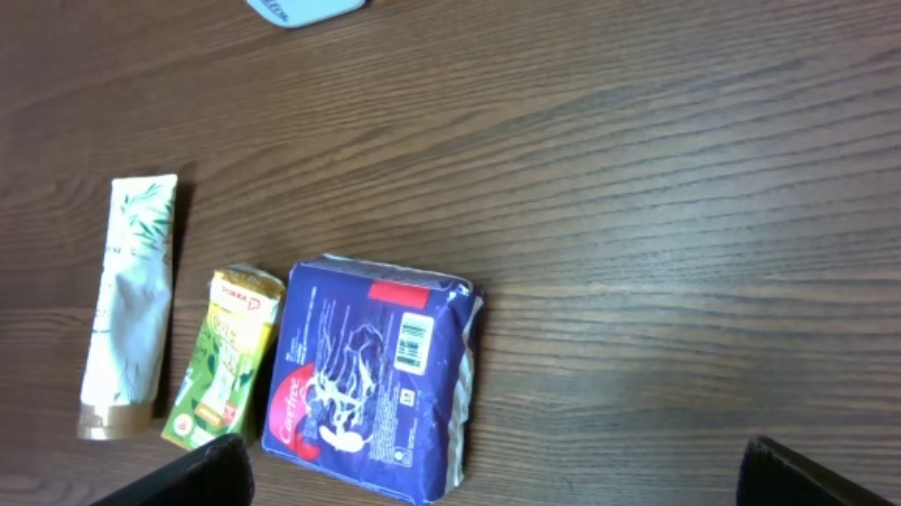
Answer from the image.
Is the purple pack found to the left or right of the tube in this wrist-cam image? right
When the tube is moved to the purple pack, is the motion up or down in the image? down
